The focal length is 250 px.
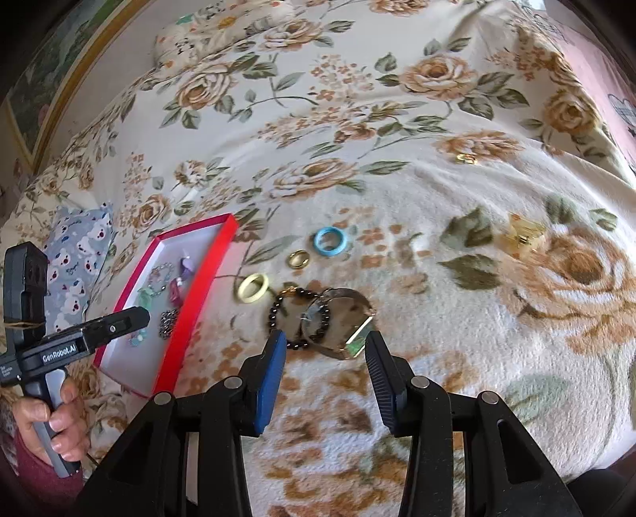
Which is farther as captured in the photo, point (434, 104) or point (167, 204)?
point (167, 204)

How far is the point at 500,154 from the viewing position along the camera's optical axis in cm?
25.3

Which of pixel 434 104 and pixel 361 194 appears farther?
pixel 434 104

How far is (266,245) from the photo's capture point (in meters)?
0.306

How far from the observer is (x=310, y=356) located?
0.593 ft

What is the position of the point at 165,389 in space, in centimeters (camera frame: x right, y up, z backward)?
(-16.6, -12.3, -19.8)

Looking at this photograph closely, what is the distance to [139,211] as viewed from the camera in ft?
1.916

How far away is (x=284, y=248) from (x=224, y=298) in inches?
3.64

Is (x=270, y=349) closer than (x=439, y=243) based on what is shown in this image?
Yes

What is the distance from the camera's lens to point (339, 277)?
22.9 cm

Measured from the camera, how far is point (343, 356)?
16.6cm

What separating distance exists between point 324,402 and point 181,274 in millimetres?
295

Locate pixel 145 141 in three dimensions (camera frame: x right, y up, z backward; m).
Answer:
(-0.512, 0.378, -0.492)

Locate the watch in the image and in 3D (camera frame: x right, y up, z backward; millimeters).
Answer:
(342,318), at (16, -38, -197)

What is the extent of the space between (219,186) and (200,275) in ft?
1.097

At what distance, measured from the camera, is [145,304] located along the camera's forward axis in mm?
322

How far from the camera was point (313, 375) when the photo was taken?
167mm

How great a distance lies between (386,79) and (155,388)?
68.5 centimetres
